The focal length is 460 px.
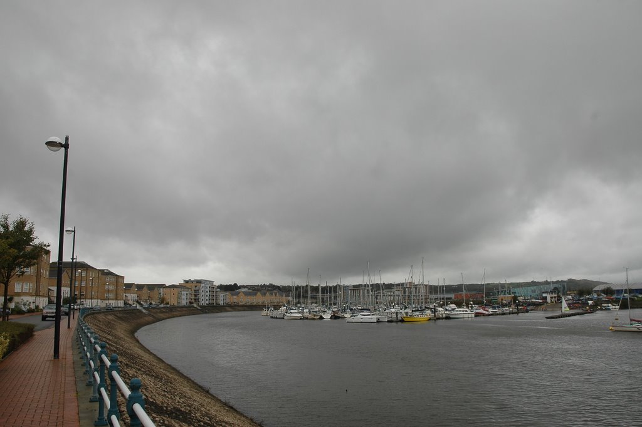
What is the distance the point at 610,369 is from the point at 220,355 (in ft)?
110

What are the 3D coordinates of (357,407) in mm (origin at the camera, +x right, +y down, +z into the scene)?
(1903, 10084, 23906)

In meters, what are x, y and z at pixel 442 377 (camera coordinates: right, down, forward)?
(8.42, 11.40, 31.97)

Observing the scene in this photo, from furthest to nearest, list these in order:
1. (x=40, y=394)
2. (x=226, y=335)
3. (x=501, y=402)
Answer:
(x=226, y=335) → (x=501, y=402) → (x=40, y=394)

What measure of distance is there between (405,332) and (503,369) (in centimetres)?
4216

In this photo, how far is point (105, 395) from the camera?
8.30 m

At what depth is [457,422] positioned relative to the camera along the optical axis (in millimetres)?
21188

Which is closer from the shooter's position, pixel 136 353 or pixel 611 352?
pixel 136 353

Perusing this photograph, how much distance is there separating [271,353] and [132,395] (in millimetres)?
43332

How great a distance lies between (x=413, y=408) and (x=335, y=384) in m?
7.33

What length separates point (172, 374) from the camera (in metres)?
27.7

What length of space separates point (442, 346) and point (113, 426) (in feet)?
166

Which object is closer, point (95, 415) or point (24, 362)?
point (95, 415)

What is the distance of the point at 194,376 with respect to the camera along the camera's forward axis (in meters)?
32.7

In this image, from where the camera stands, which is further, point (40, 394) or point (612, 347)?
point (612, 347)

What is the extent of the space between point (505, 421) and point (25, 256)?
3370 cm

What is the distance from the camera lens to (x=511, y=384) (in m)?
29.7

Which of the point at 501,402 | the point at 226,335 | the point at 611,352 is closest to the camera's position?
the point at 501,402

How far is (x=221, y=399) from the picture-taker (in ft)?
83.1

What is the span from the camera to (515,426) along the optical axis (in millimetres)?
20734

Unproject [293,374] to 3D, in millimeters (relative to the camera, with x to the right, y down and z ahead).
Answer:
(-2053, 11811, 33906)

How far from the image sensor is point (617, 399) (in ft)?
84.0

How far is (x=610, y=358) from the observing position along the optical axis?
4141 cm
